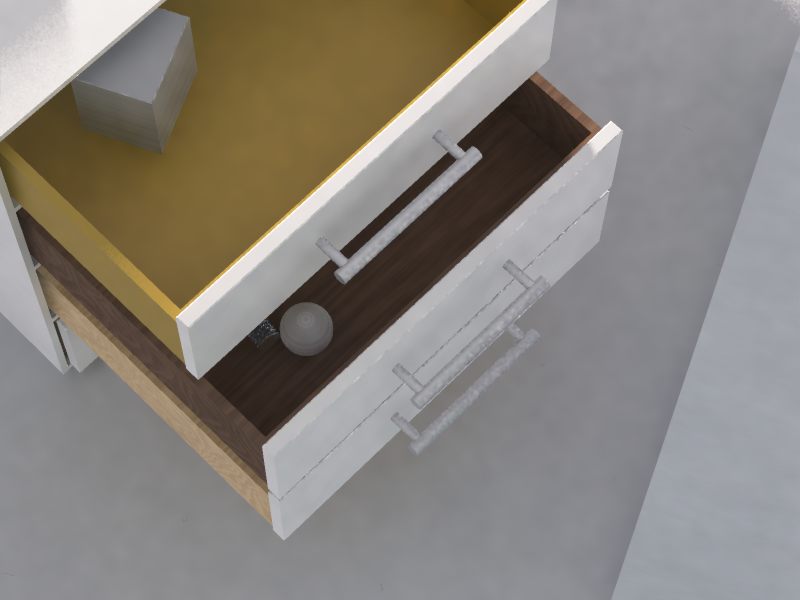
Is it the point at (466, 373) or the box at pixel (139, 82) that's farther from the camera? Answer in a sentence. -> I'd go with the point at (466, 373).
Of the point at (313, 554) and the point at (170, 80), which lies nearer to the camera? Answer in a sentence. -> It's the point at (170, 80).
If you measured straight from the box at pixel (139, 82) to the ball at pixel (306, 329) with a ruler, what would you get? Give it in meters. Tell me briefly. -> Just about 0.23 m.
